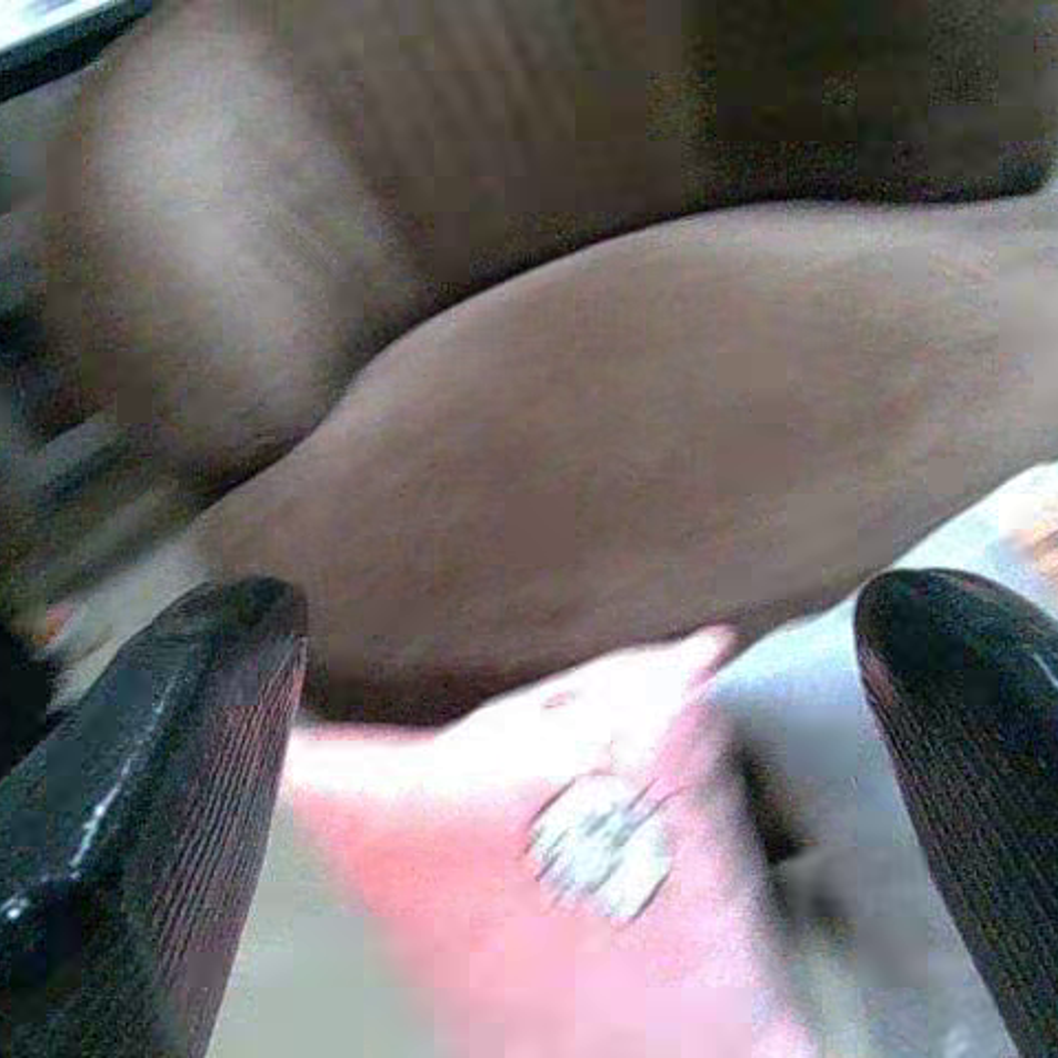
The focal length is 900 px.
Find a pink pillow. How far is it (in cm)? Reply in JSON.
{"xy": [552, 858], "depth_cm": 48.1}
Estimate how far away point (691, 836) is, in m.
0.48
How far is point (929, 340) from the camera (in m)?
0.57
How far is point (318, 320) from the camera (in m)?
0.81
